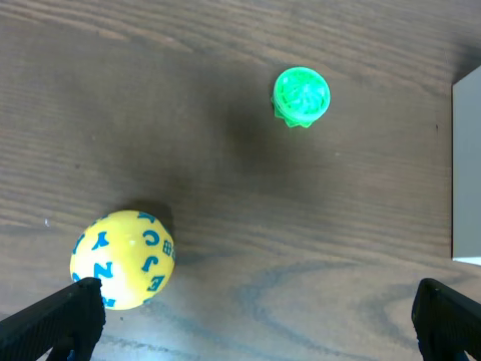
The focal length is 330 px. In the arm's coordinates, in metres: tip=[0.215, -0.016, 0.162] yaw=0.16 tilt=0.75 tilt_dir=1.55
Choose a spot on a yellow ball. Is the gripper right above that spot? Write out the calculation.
Yellow ball: at (123, 252)
Where the gripper would land: (215, 282)
Gap right in the picture ~ -0.060 m
Gap up in the picture ~ 0.018 m
Picture right, in the arm's axes = (cos(yaw), sin(yaw)) = (cos(0.16), sin(0.16)) = (0.987, 0.159)
Picture up, in the arm's axes = (-sin(yaw), cos(yaw)) = (-0.159, 0.987)
Move = gap right * picture right + gap up * picture up = -0.060 * (0.987, 0.159) + 0.018 * (-0.159, 0.987) = (-0.062, 0.008) m
Goal = tip + move = (0.215, -0.016) + (-0.062, 0.008) = (0.153, -0.008) m
Distance to move = sqrt((-0.062)**2 + 0.008**2) = 0.063 m
Lined up (within 0.02 m)? 0.063 >= 0.02, so no
